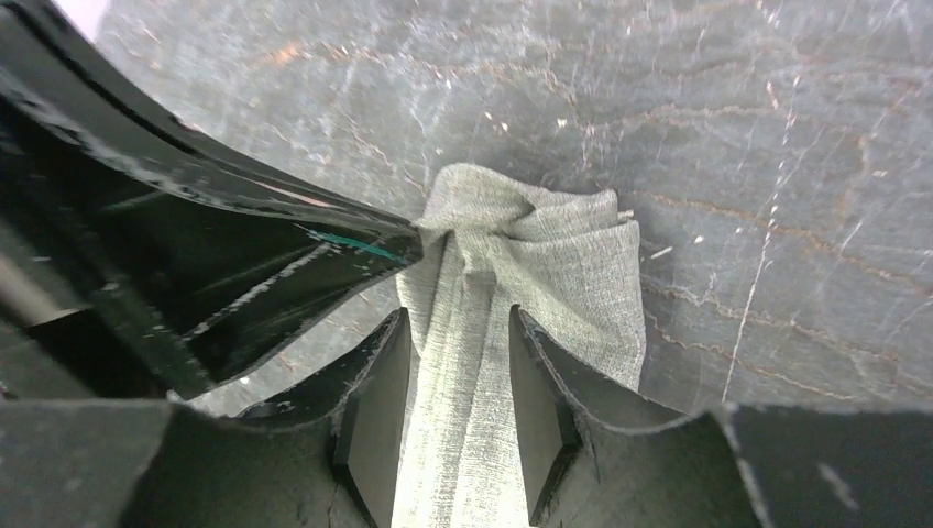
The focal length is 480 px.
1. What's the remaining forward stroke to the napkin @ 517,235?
39 millimeters
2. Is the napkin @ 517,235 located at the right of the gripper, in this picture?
yes
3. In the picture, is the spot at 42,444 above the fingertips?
no
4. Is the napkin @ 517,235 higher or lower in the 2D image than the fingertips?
higher
